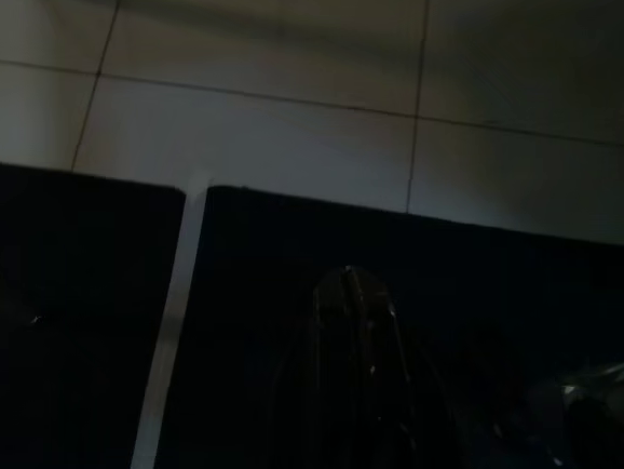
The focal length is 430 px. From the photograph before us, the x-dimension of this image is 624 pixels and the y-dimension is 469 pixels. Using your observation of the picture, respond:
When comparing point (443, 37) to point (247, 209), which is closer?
point (247, 209)

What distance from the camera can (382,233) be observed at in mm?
725

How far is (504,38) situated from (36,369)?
1.001m

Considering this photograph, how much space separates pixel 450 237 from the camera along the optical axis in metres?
0.732

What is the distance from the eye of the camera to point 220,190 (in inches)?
28.90

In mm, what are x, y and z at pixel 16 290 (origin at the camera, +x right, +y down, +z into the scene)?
(-466, 88, 685)

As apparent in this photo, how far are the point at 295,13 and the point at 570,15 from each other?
54.5cm

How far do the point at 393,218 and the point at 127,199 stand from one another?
1.471ft

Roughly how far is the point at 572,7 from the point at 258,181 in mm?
717

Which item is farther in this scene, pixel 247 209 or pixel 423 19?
pixel 423 19

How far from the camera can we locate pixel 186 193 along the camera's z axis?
73.1 centimetres

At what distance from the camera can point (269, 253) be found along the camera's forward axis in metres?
0.706

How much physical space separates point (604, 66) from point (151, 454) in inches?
41.37

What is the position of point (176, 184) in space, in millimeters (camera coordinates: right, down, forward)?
(-229, -86, 737)

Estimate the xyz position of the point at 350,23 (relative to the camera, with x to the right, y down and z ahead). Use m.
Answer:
(0.075, -0.405, 0.825)

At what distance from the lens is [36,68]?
79.9 centimetres

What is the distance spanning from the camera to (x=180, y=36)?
2.674 feet

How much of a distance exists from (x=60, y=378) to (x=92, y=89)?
0.502 meters

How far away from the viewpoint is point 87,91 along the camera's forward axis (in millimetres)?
788

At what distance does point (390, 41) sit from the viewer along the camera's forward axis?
81.9cm
